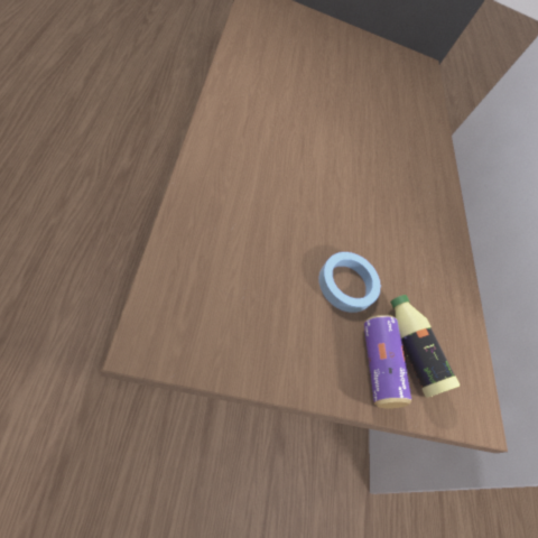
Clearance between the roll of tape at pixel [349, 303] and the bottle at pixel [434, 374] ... 2.3 cm
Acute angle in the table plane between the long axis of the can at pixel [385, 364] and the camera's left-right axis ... 90°
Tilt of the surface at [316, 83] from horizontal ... 0°
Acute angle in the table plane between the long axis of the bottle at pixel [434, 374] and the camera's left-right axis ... 72°
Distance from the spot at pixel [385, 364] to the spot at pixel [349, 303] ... 11.4 cm
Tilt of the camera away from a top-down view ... 34°
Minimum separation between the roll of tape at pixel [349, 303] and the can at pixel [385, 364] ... 2.3 cm
